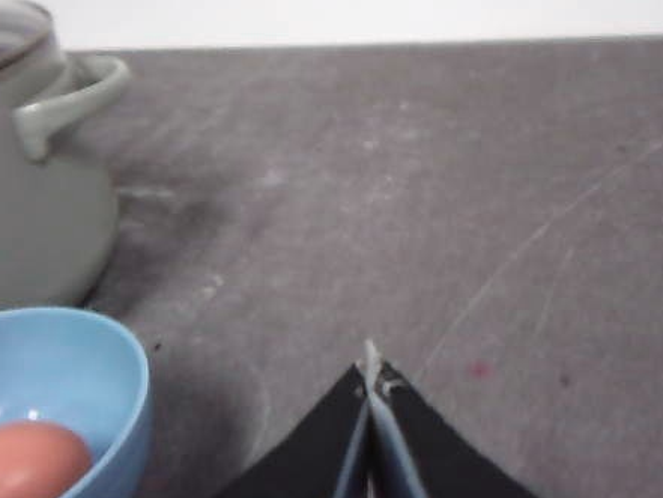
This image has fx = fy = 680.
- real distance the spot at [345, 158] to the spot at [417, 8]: 11.9 inches
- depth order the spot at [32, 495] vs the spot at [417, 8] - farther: the spot at [417, 8]
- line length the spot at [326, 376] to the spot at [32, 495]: 5.0 inches
